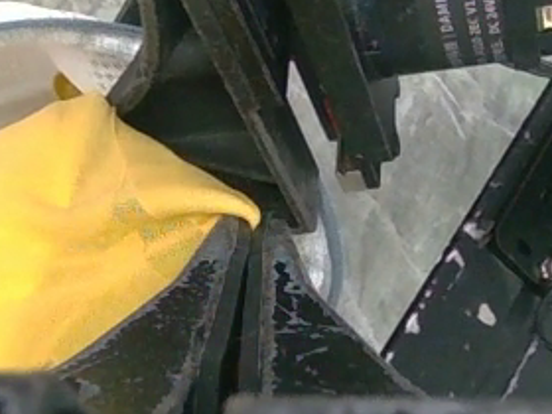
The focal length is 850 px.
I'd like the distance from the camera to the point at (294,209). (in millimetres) about 214 millimetres
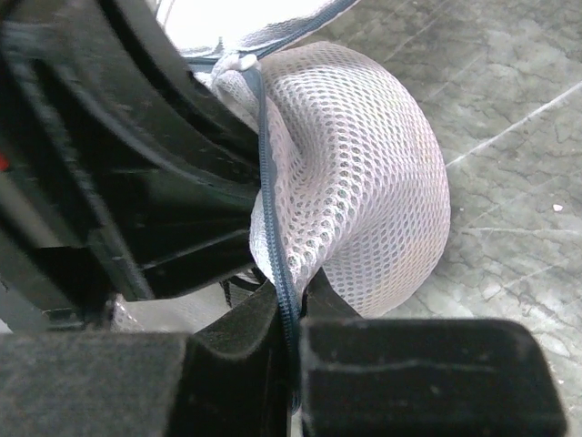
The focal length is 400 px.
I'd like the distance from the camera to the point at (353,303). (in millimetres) about 149 millimetres
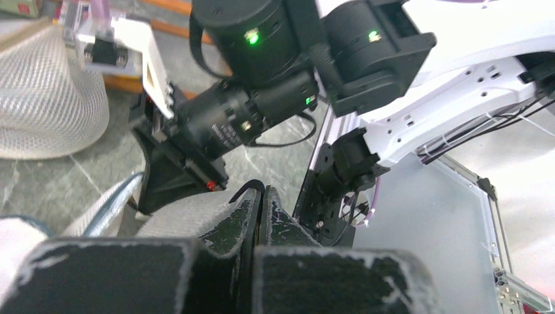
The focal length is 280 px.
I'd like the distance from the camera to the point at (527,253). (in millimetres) about 860 millimetres
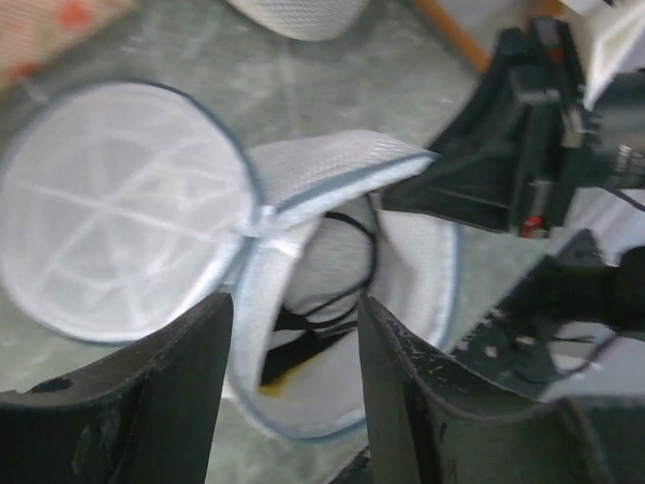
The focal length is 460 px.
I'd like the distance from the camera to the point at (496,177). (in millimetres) about 250 millimetres
